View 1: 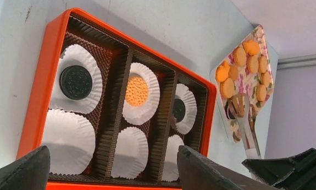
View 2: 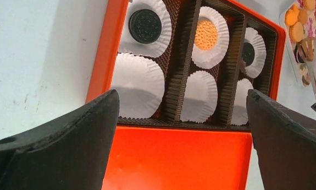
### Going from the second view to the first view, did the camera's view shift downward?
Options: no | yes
no

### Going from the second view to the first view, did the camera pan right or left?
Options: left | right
right

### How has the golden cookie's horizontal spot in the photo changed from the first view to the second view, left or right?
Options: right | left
right

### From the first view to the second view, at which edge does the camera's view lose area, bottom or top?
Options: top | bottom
top

